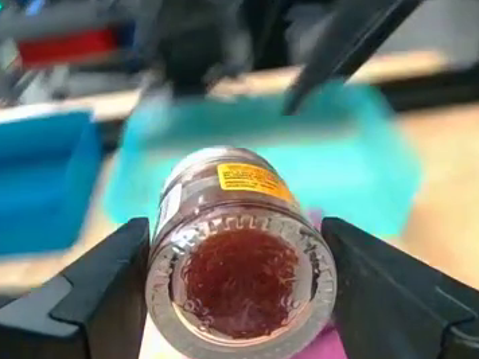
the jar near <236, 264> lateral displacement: left 0.2 cm
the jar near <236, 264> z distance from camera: 8.5 cm
